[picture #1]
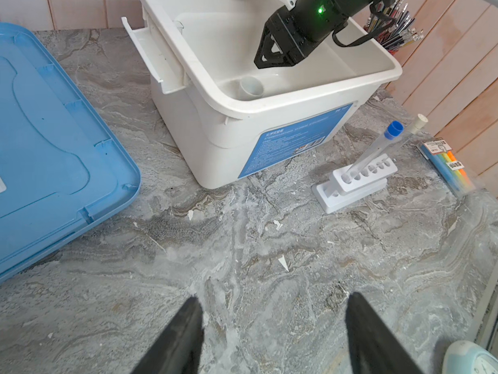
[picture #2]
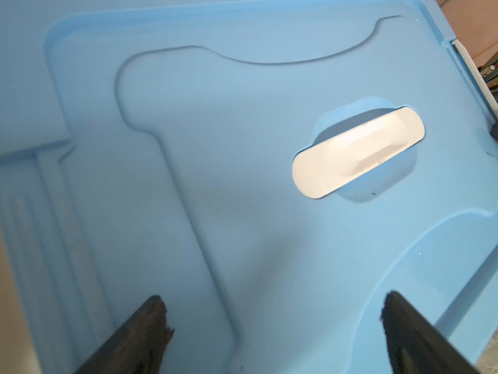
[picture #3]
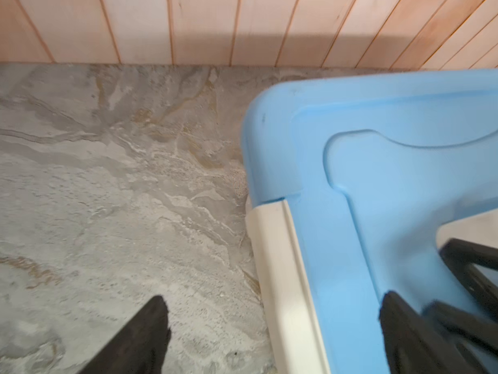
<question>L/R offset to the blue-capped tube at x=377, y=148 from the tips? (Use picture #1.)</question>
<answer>Around 13.6 cm right.</answer>
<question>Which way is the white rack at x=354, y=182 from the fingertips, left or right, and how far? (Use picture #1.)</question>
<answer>12.7 cm right.</answer>
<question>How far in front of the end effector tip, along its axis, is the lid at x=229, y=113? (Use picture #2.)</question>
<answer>6.5 cm from the fingertips.</answer>
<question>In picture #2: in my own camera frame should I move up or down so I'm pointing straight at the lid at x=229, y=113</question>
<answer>Move up in the image.</answer>
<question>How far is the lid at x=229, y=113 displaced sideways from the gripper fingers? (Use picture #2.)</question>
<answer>Roughly 2.0 cm left for the lid at x=229, y=113.</answer>
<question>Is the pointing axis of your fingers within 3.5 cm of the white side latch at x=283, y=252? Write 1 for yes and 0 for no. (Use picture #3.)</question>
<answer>1</answer>
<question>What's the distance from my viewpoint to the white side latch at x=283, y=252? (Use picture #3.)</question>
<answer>Looks like 14.5 cm.</answer>
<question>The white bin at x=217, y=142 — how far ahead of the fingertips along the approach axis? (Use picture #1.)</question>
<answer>19.9 cm forward.</answer>
